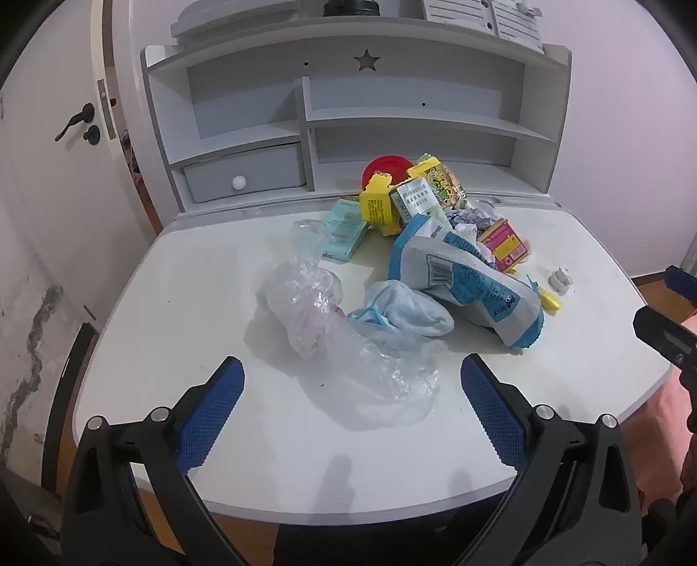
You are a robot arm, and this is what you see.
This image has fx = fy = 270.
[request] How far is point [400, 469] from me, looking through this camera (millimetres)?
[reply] 147
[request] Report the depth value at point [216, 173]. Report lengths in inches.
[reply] 15.7
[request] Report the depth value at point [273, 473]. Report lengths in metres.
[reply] 0.146
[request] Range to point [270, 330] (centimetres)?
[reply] 23.6
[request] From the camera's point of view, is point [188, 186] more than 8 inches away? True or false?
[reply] True.
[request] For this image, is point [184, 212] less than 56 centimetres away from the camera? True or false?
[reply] True.
